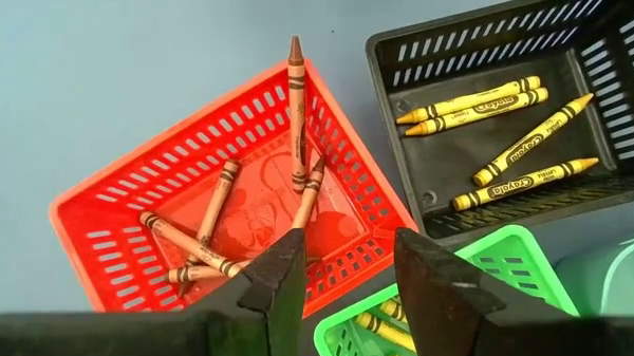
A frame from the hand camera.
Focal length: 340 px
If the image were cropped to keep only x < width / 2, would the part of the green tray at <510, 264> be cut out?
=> yes
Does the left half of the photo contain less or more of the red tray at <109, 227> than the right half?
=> more
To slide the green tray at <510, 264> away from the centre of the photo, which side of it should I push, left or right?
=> left
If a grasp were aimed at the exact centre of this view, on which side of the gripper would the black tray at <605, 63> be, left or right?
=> right
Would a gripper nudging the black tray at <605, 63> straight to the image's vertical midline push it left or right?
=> left
